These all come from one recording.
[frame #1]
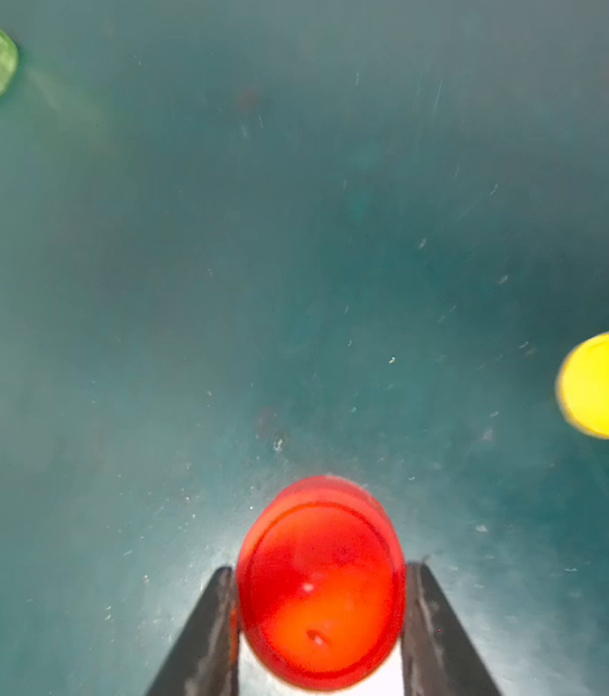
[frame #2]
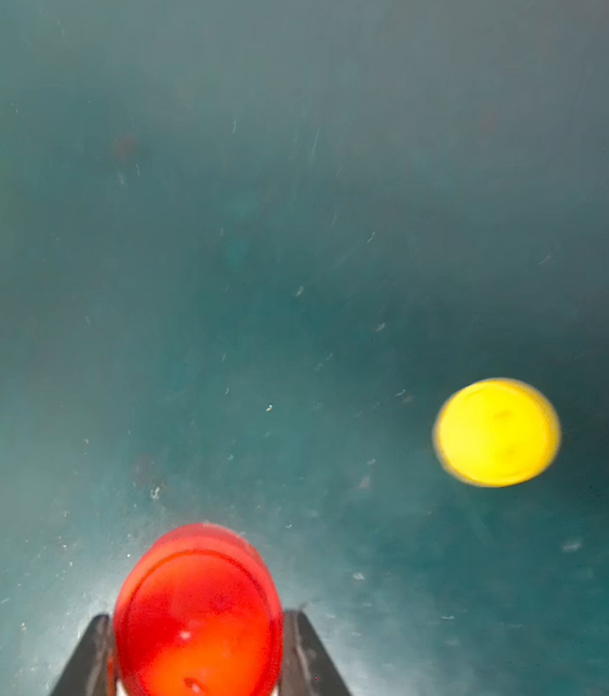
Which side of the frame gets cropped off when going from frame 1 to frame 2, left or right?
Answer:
left
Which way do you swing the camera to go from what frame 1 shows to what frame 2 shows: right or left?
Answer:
right
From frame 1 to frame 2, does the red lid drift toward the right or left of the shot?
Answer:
left
